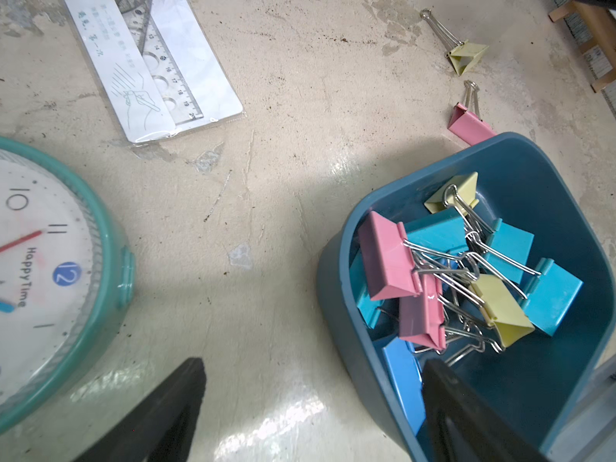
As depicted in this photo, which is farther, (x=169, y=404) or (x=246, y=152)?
(x=246, y=152)

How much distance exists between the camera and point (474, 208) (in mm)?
255

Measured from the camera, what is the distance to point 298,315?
173 millimetres

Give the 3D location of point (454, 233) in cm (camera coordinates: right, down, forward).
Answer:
(11.0, 0.2, 18.8)

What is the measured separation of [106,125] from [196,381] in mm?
156

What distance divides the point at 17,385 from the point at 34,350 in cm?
1.1

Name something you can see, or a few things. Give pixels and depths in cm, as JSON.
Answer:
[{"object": "teal-rimmed clock", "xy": [31, 259], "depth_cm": 11.3}]

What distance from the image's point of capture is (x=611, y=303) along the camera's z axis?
195 millimetres

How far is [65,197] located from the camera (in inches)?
4.93

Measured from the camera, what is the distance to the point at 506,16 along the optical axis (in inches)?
15.33

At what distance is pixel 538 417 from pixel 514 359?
0.182ft

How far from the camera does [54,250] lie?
115 millimetres

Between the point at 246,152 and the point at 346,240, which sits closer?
the point at 346,240

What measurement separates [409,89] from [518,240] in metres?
0.175

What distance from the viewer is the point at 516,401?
17.1 cm

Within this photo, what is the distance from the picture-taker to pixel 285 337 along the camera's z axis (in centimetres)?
16.7

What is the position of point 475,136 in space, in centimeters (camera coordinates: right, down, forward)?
(18.5, -9.7, 27.3)

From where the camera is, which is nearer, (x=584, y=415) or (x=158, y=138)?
(x=158, y=138)
